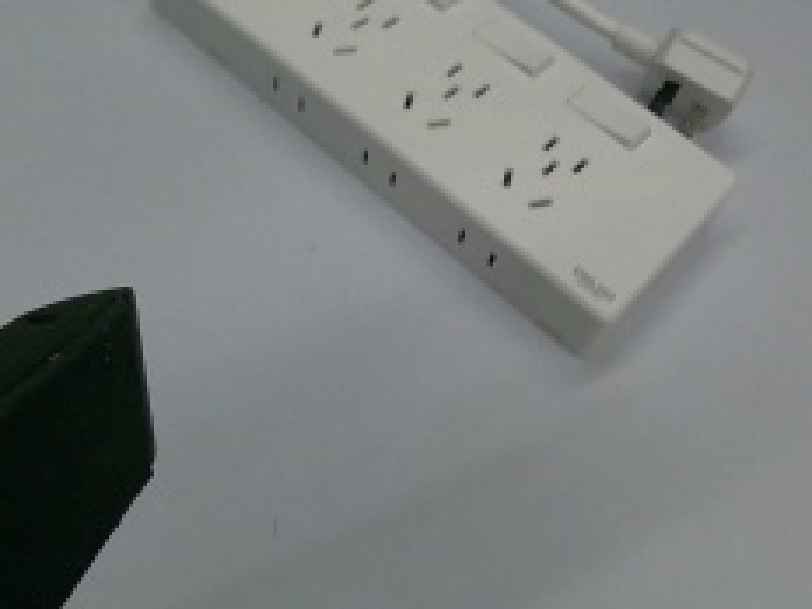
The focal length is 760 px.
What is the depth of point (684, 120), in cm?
29.6
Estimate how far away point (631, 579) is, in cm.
21.3
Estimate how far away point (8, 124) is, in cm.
25.2
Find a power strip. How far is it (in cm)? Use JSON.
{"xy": [530, 166], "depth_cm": 25.0}
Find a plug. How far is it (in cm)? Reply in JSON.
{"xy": [694, 82], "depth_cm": 27.9}
